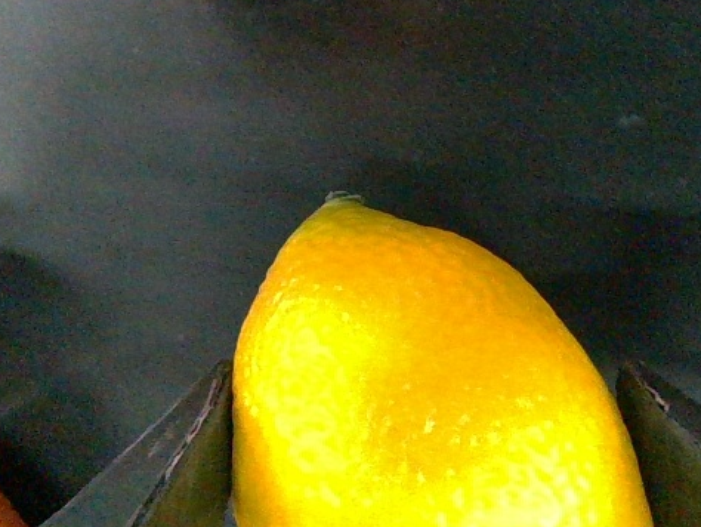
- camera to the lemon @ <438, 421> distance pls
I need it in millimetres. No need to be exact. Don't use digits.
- seventy-two millimetres
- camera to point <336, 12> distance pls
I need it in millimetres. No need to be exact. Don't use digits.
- one hundred forty-two millimetres
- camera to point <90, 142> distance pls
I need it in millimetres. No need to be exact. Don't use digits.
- one hundred fifty-five millimetres
